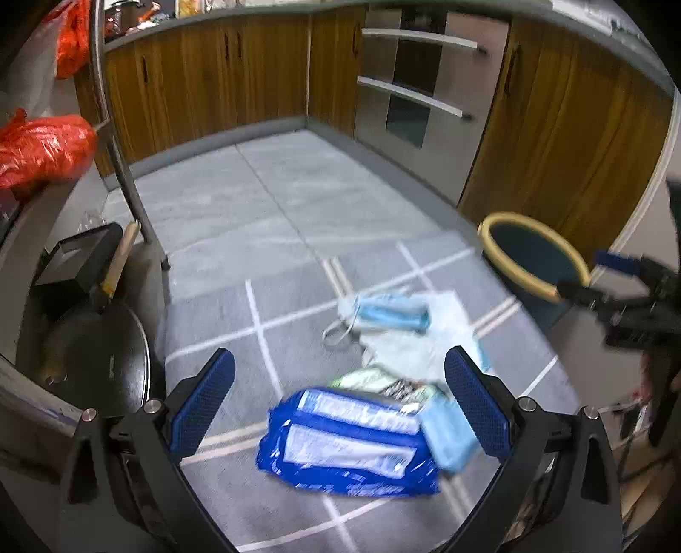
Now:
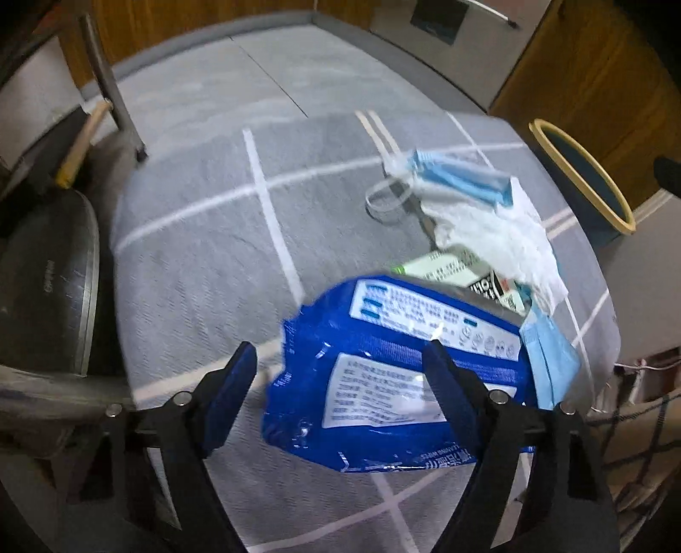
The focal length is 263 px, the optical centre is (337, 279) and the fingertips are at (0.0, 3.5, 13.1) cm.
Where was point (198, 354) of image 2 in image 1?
[223, 427]
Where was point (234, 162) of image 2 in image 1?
[240, 308]
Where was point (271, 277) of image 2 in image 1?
[265, 386]
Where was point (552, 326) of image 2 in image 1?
[453, 409]
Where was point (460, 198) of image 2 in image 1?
[385, 329]
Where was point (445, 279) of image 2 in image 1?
[366, 386]
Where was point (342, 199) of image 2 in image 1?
[309, 335]
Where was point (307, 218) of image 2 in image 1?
[286, 349]
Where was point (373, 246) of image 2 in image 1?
[327, 366]
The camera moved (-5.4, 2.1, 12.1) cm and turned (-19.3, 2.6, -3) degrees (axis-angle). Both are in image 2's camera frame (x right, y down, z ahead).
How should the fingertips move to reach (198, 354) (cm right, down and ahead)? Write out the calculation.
Same point in image 1: (223, 427)
Lens distortion: too large to triangulate
Depth by eye ≈ 14.2 cm
Right of the camera ≈ -8.6 cm
Down from the camera ≈ 4.6 cm
Offset = (right, down, depth) - fingertips = (-8.6, 4.6, 14.2) - (0.0, 3.5, 13.1) = (-8.6, 1.1, 1.1) cm
Would the fingertips close on that exact spot? no
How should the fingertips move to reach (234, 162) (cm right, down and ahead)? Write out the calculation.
Same point in image 1: (240, 308)
Lens distortion: too large to triangulate
Depth by eye ≈ 19.4 cm
Right of the camera ≈ -8.6 cm
Down from the camera ≈ -9.9 cm
Offset = (right, down, depth) - fingertips = (-8.6, -9.9, 19.4) - (0.0, 3.5, 13.1) = (-8.6, -13.4, 6.3) cm
Would the fingertips close on that exact spot? no
